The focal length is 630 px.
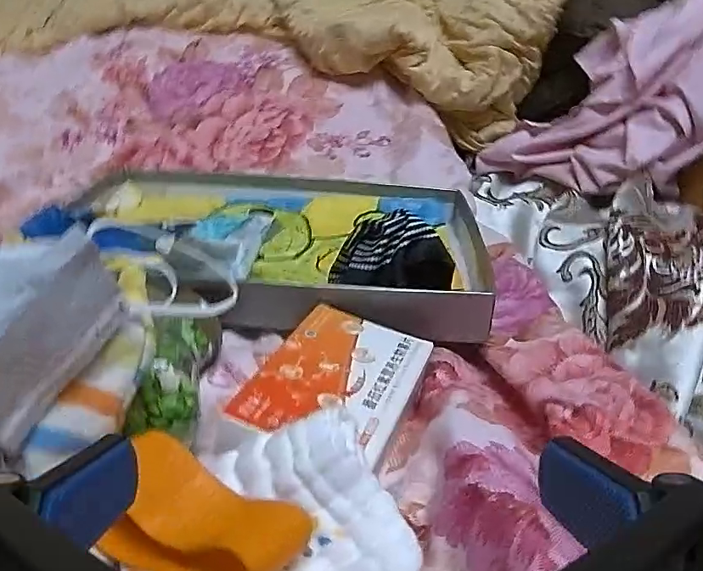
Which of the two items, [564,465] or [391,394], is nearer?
[564,465]

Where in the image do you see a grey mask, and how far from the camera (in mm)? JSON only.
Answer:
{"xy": [18, 329], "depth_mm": 222}

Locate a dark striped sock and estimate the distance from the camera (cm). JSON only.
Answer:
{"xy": [399, 252], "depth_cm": 39.7}

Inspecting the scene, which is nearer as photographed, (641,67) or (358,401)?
(358,401)

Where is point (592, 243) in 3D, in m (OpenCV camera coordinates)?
(0.194, -0.034, 0.482)

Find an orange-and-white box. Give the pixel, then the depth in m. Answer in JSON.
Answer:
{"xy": [331, 378], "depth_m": 0.326}

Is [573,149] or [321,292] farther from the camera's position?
[573,149]

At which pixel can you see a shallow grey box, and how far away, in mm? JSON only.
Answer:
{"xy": [374, 307], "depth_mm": 392}

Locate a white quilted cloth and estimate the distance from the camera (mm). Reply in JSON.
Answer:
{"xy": [331, 479], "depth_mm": 247}

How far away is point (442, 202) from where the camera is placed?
0.618 metres

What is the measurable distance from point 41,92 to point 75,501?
76.5 centimetres

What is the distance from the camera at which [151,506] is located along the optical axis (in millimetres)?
227

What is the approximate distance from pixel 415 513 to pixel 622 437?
0.114m

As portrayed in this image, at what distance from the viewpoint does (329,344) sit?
35.4 centimetres

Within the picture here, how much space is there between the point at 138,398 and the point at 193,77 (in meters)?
0.608

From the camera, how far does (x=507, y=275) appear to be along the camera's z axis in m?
0.491

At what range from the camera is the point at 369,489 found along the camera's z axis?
9.68 inches

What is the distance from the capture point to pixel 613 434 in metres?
0.299

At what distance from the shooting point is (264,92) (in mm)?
798

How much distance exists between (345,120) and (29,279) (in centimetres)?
61.0

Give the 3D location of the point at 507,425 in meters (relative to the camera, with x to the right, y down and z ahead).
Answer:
(0.088, 0.079, 0.341)

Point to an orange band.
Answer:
(205, 523)

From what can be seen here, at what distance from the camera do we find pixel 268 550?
0.207 metres
